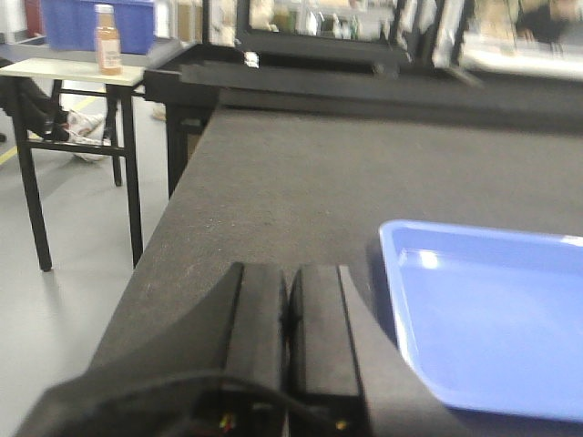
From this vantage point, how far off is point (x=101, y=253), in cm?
180.6
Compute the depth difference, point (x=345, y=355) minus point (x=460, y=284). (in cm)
-38.3
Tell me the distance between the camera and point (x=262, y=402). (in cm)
6.7
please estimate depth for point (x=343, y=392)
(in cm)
7.0
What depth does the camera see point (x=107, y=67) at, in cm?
127.6
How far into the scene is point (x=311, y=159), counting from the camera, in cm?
76.2
